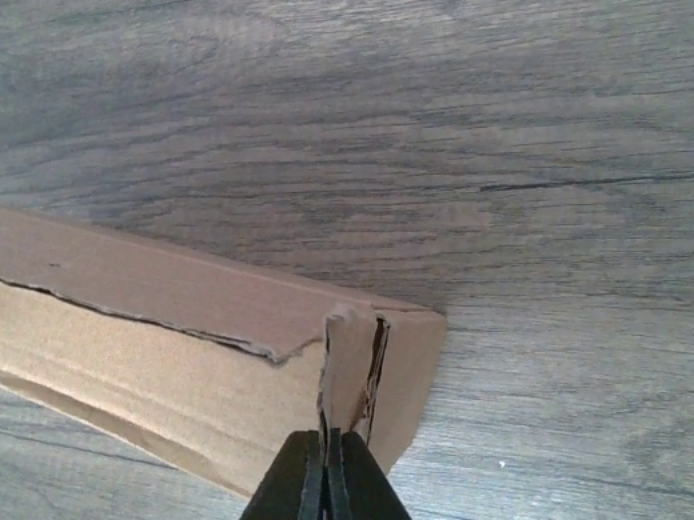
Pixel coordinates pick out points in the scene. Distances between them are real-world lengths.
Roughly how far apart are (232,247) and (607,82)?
159mm

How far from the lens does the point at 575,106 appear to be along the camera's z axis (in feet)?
0.635

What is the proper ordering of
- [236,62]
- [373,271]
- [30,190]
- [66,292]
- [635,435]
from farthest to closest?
1. [30,190]
2. [236,62]
3. [373,271]
4. [635,435]
5. [66,292]

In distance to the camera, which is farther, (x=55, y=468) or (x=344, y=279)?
(x=55, y=468)

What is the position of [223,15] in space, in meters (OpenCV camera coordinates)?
(-0.058, -0.115, 0.244)

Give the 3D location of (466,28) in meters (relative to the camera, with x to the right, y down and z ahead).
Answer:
(0.046, -0.090, 0.208)

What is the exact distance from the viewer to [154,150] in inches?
9.83

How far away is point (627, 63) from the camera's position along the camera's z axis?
0.622 ft

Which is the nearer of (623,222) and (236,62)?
(623,222)

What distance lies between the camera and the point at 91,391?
135 mm

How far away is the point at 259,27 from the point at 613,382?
20.5 centimetres

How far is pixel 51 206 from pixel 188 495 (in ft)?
0.542

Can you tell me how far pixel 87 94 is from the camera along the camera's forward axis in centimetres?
26.7

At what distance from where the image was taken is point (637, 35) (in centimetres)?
19.0

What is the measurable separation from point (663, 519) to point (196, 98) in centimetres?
24.9

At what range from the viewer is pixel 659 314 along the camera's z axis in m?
0.179

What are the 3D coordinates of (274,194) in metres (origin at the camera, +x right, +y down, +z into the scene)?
(-0.032, -0.029, 0.227)

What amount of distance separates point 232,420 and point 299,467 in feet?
0.184

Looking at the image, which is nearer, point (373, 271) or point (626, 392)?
point (626, 392)

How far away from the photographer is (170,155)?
24.6 centimetres

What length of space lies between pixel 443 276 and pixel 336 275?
43 mm

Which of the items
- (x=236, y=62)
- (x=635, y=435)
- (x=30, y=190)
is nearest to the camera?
(x=635, y=435)

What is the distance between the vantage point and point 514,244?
195 mm
